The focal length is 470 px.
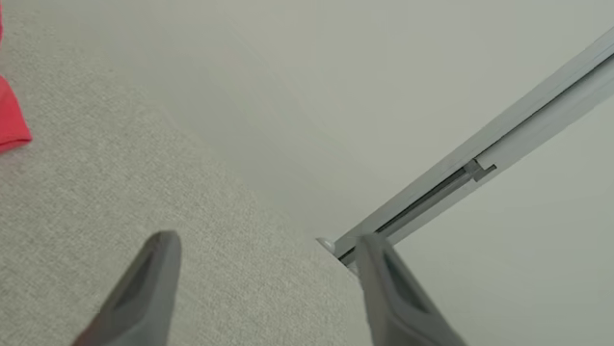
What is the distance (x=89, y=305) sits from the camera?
0.206 metres

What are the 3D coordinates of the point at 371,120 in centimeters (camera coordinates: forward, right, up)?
(68.8, 9.1, 7.3)

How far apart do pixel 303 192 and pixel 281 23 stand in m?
0.250

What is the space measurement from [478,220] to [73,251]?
648mm

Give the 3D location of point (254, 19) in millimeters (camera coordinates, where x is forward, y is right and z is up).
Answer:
(641, -69, 202)

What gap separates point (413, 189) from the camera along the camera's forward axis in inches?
28.71

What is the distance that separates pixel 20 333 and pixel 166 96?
1.821 feet

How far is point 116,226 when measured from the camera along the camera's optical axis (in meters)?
0.254

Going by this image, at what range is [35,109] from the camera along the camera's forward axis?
0.895 ft

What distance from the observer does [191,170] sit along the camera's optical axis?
1.165ft

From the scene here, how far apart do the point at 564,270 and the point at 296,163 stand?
1.524ft

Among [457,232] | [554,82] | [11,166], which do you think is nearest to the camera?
[11,166]

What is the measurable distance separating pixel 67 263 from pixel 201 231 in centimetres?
10.3

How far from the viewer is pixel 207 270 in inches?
11.20

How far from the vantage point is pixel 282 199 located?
745 mm

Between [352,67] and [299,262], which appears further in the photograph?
[352,67]

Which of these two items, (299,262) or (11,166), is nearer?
(11,166)

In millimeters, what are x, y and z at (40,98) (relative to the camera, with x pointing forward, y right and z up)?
(284, -162, 46)

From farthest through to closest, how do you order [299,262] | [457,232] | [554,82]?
[457,232]
[554,82]
[299,262]

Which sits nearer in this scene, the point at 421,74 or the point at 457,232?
the point at 421,74

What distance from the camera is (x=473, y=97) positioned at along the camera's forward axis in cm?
66.4

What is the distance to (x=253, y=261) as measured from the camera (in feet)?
1.066

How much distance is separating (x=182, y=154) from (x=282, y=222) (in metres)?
0.100
